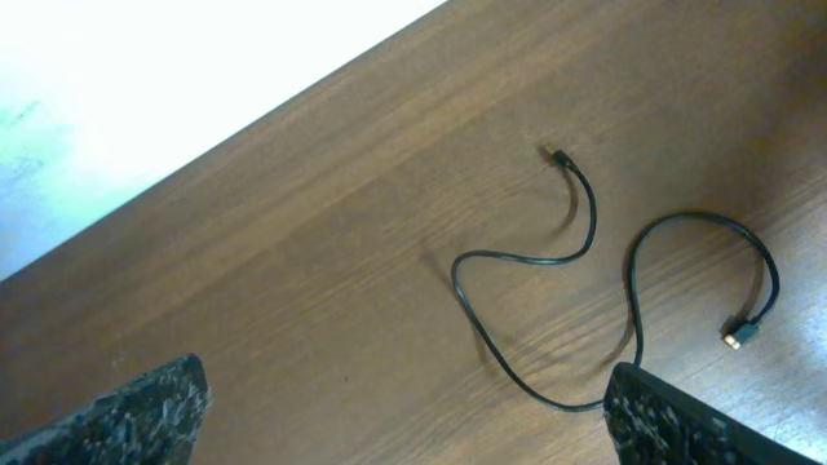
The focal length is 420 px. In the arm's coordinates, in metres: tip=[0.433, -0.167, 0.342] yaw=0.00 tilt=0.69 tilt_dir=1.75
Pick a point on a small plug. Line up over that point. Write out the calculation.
Small plug: pixel (744, 333)
Where the gripper would land: (460, 339)
Offset right in the image: about 0.268 m
Offset up in the image: about 0.007 m
Image right, in the arm's axes = (cos(yaw), sin(yaw)) = (cos(0.00), sin(0.00)) = (1.000, 0.000)
Image up, in the arm's axes = (-sin(yaw), cos(yaw)) = (0.000, 1.000)
Move = offset right * image right + offset up * image up = 0.268 * (1.000, 0.000) + 0.007 * (0.000, 1.000) = (0.268, 0.007) m
Target = tip + move = (0.433, -0.167) + (0.268, 0.007) = (0.701, -0.160) m
Distance to move = sqrt(0.268^2 + 0.007^2) = 0.268 m
Lined up to begin with (within 0.02 m)? 0.268 >= 0.02, so no
